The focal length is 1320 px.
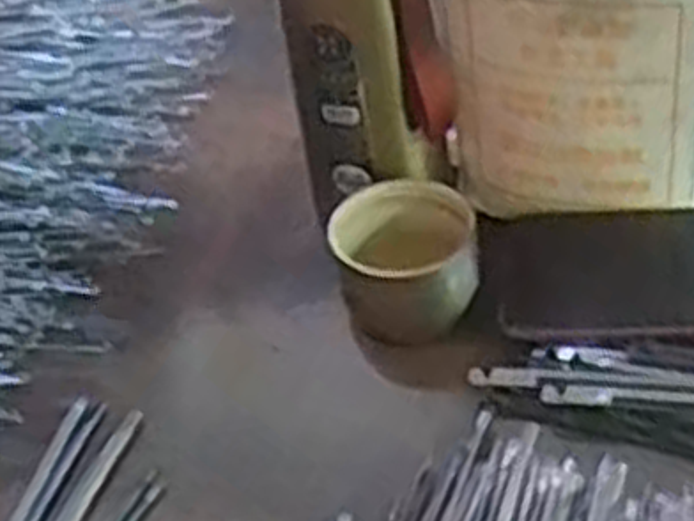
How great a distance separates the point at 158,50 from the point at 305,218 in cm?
13.4

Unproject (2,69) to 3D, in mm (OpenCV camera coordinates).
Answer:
(-159, -88, 621)

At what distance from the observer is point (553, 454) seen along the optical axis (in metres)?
0.50

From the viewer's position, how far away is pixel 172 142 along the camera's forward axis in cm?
69.4

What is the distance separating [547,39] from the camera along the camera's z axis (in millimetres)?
546

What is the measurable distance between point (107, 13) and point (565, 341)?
30.4 centimetres

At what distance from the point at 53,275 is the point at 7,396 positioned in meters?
0.06

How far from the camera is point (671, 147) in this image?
0.57 meters

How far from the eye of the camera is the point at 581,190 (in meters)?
0.59

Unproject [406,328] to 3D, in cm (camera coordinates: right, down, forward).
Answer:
(2.6, 3.0, 57.3)

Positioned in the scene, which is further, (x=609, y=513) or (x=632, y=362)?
(x=632, y=362)

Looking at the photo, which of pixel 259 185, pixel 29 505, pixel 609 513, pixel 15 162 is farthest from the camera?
pixel 259 185

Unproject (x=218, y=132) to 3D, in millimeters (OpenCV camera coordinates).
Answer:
(-70, -71, 733)

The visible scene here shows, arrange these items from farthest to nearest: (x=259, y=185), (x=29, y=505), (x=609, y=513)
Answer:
(x=259, y=185) > (x=29, y=505) > (x=609, y=513)

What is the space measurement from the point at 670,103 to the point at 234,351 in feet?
0.72

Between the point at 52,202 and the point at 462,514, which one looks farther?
the point at 52,202

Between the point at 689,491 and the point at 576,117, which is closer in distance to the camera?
the point at 689,491

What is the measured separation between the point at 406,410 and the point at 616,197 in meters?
0.14

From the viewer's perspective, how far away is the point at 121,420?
57.0cm

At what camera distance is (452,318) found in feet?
1.89

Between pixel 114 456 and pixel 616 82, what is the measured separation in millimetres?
263

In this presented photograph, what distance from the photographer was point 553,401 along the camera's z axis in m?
0.53

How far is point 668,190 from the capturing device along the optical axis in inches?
23.21
